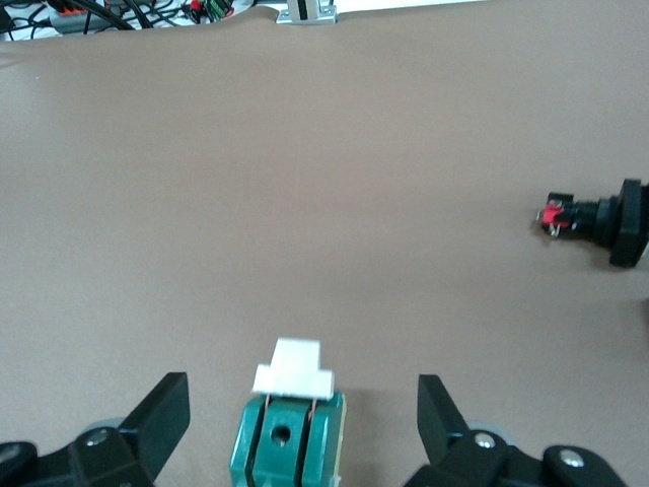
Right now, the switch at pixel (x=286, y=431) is 27 millimetres from the gripper tips.
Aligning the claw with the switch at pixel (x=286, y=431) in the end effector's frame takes 8 millimetres left and 22 millimetres down.
